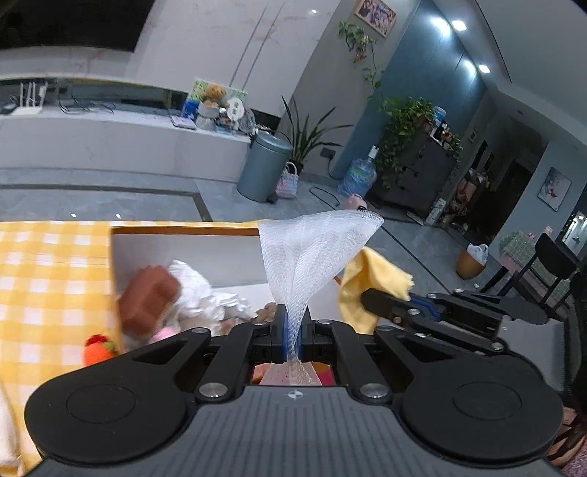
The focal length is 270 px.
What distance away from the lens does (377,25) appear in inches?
65.39

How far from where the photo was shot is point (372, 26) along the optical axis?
1.650 meters

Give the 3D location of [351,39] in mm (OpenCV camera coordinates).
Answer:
(450, -1626, 1674)

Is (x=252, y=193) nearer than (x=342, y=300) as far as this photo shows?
No

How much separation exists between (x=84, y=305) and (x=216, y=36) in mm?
1714

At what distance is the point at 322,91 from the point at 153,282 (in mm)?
2112

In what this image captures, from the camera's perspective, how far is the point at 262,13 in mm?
1291

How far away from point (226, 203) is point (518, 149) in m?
5.766

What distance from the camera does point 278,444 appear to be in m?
0.046

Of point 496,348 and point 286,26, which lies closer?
point 496,348

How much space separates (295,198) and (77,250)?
176.4 cm

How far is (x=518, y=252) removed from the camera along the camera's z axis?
1.828 m

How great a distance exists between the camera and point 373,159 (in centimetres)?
242.9

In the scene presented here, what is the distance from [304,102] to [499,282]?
112.00 inches

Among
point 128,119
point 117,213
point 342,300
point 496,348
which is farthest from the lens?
point 128,119

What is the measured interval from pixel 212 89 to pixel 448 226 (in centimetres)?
387.5

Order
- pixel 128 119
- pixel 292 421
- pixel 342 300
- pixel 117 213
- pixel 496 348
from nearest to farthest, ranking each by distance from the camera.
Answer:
1. pixel 292 421
2. pixel 496 348
3. pixel 342 300
4. pixel 117 213
5. pixel 128 119

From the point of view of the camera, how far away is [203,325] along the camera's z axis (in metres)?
0.272

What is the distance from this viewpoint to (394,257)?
1.893 m

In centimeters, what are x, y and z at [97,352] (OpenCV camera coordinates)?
(-20.4, 11.1, 21.3)

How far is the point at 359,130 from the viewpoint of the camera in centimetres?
232.8

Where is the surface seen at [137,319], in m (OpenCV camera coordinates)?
(-0.146, 0.069, 0.218)
